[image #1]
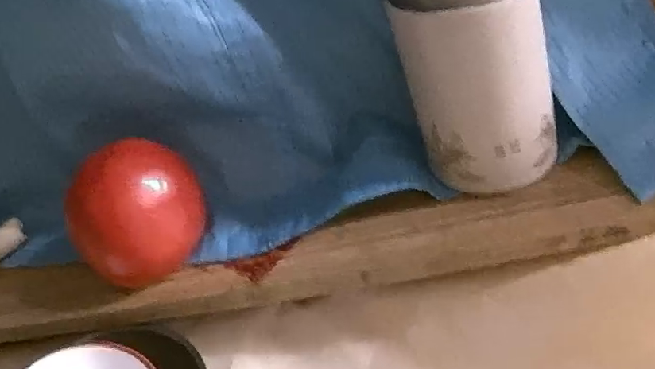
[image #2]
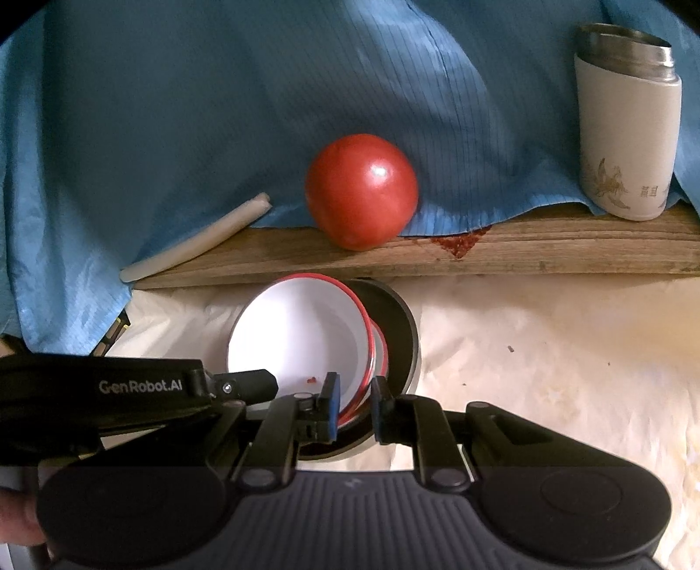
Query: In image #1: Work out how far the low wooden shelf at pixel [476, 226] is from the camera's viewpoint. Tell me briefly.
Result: The z-distance from the camera to the low wooden shelf at pixel [476, 226] is 10 in.
